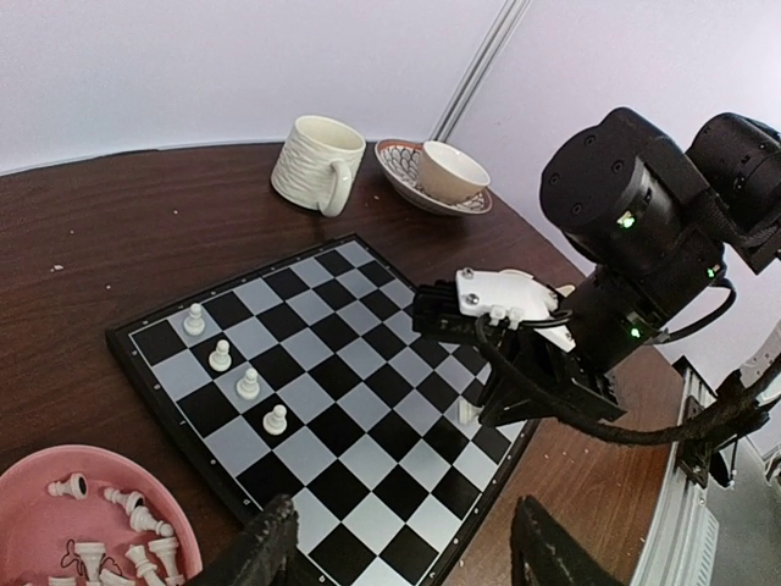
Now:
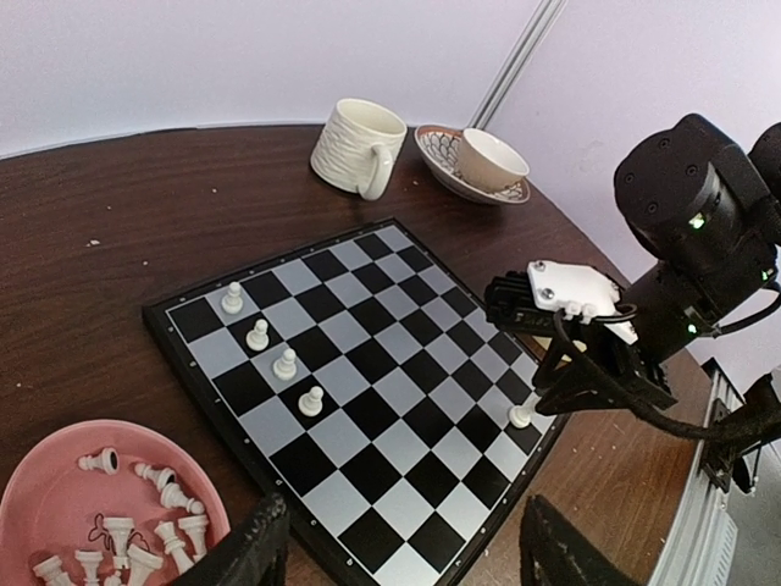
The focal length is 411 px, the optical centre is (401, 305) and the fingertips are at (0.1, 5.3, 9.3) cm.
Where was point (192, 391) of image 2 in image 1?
[157, 414]
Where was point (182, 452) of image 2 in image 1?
[149, 475]
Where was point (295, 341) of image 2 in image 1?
[258, 360]
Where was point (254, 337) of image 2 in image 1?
[216, 358]
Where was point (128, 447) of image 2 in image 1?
[96, 472]
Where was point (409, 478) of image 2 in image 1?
[377, 492]
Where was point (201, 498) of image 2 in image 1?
[170, 521]
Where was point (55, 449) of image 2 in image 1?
[24, 476]
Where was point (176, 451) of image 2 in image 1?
[143, 474]
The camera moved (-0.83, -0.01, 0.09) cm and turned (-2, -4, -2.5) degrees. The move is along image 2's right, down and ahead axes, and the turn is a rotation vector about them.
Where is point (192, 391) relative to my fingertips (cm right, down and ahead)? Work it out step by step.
In image 1: (157, 414)
Lens distortion: too large to triangulate
Depth by eye ≈ 23.5 cm
Right of the camera ≈ -13.4 cm
Down from the camera ≈ 5.5 cm
Offset = (right, down, depth) − fingertips = (-13.4, 5.5, 23.5) − (0.1, 5.3, 9.3) = (-13.5, 0.2, 14.2) cm
Would the fingertips close on that exact spot? no
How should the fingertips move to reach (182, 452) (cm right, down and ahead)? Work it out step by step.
In image 1: (149, 475)
Lens distortion: too large to triangulate
Depth by eye ≈ 18.8 cm
Right of the camera ≈ -11.7 cm
Down from the camera ≈ 7.8 cm
Offset = (right, down, depth) − fingertips = (-11.7, 7.8, 18.8) − (0.1, 5.3, 9.3) = (-11.8, 2.5, 9.5) cm
Would the fingertips close on that exact spot? no
